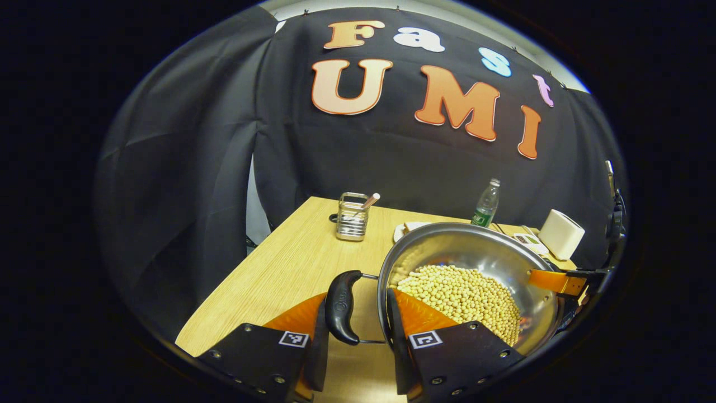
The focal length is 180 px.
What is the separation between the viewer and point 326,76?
53.2cm

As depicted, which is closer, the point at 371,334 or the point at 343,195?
the point at 371,334

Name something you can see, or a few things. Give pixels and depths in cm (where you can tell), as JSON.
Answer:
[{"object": "water bottle", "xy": [485, 204]}, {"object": "wooden table", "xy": [291, 269], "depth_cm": 29.5}, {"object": "sandwich plate", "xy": [405, 228]}, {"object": "black handle", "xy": [341, 307], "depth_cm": 10.0}]

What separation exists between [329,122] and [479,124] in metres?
0.599

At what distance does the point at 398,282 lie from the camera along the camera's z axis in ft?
0.641

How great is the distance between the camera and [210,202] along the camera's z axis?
48.8 centimetres

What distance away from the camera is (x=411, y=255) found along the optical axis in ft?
0.700

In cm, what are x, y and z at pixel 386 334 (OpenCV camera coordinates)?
(1.8, 9.0, 8.2)

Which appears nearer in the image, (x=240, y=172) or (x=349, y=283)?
(x=349, y=283)

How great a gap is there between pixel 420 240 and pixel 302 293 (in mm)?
204

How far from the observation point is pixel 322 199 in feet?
2.120

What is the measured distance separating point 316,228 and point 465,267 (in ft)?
1.165

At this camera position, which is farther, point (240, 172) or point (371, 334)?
point (240, 172)

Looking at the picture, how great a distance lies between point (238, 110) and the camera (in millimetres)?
473

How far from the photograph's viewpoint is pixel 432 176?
650 mm

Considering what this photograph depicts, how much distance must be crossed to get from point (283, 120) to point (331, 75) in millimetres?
300

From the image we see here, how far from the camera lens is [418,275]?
0.686 feet

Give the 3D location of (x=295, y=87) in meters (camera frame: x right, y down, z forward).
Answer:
(-0.265, -0.577, 0.566)
